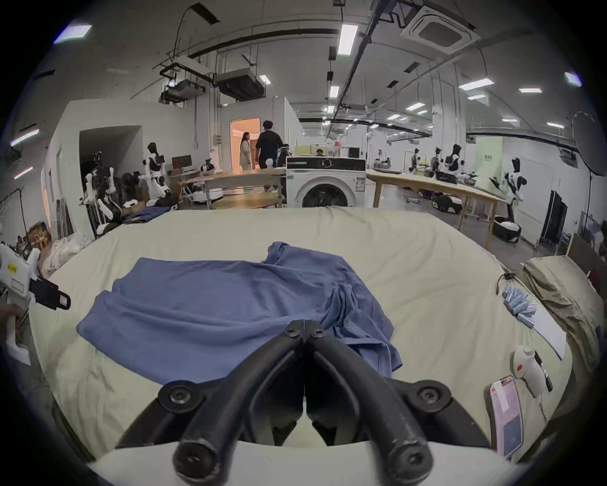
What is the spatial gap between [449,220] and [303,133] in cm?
678.8

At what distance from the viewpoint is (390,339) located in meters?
0.234

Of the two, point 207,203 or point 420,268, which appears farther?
point 207,203

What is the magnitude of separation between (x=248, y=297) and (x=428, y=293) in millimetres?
381

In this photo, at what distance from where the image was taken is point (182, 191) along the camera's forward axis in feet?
12.421

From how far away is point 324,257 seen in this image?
421mm

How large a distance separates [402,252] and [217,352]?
521mm

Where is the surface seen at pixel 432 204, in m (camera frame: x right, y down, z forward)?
(3.015, -0.902, 3.447)

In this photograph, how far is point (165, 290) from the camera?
1.052ft

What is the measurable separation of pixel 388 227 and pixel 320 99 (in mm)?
8483

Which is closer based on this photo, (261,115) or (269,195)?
(269,195)

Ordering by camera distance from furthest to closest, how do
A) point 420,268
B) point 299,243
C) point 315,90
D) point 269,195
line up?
point 315,90, point 269,195, point 299,243, point 420,268

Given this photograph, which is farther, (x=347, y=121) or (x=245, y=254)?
(x=347, y=121)

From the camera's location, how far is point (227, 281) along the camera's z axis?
36.2cm

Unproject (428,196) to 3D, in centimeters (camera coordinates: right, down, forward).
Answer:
(336.2, -126.9, 398.5)

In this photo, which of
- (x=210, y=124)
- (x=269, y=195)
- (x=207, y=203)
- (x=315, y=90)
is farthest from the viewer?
(x=315, y=90)

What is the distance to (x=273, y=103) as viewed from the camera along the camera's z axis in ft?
15.846

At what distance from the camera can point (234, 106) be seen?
4.809 meters

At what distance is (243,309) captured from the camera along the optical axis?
295mm

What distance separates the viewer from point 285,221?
734 mm

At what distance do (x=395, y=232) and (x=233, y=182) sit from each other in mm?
1317

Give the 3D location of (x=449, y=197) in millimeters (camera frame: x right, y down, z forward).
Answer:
(3151, -990, 2963)

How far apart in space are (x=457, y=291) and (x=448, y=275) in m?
0.068
